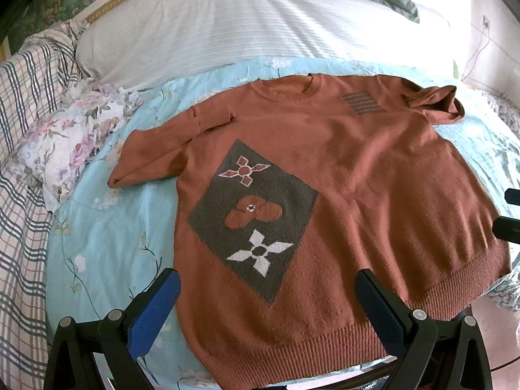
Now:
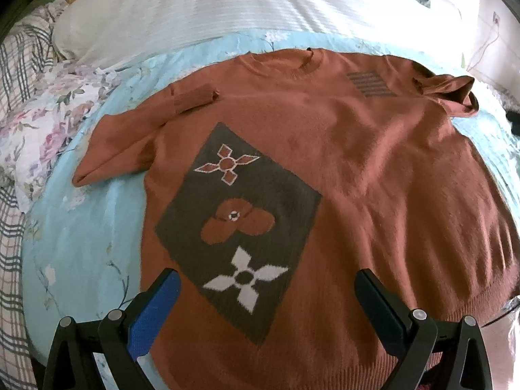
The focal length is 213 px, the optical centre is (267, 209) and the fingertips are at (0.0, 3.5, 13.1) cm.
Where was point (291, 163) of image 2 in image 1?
[294, 170]
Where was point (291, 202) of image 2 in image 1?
[295, 198]
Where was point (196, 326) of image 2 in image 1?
[220, 290]
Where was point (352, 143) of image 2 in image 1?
[344, 153]
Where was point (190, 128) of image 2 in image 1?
[213, 143]
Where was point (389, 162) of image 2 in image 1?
[375, 166]
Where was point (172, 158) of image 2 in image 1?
[200, 166]
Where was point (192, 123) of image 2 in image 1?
[214, 139]
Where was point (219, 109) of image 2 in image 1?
[236, 129]
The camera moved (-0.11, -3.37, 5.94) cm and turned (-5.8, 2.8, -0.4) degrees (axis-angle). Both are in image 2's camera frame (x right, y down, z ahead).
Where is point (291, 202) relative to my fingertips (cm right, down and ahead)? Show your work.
In image 1: (295, 198)
Lens distortion: small
Corrected for the turn = (295, 198) rotated by (5.8, -2.8, 0.4) degrees = (285, 176)
Parallax in y = 176 - 202 = -26 px
Pixels from centre = 176 - 209 = -33 px
Depth = (focal length · move down - pixels from centre · move ahead) / parallax = (213 · (-3.37) - (-33) · 5.94) / (-26) = (-717.81 - (-196.02)) / (-26) = -521.79 / (-26) = 20.1 cm
Right of the camera = (x - centre x) · depth / focal length = (291 - 267) · 20.1 / 213 = 2.3 cm
Down from the camera = (y - centre y) · depth / focal length = (202 - 209) · 20.1 / 213 = -0.7 cm
From the fingertips = (right, down, depth) - fingertips = (2.3, -0.7, 20.1) - (0.0, 3.5, 13.1) = (2.3, -4.2, 7.0) cm
Between the fingers? no
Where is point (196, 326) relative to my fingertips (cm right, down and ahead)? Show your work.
In image 1: (220, 290)
Lens distortion: too large to triangulate
Estimated depth ≈ 15.4 cm
Right of the camera ≈ -6.1 cm
Down from the camera ≈ 10.1 cm
From the fingertips = (right, down, depth) - fingertips = (-6.1, 10.1, 15.4) - (0.0, 3.5, 13.1) = (-6.1, 6.6, 2.3) cm
Between the fingers? no
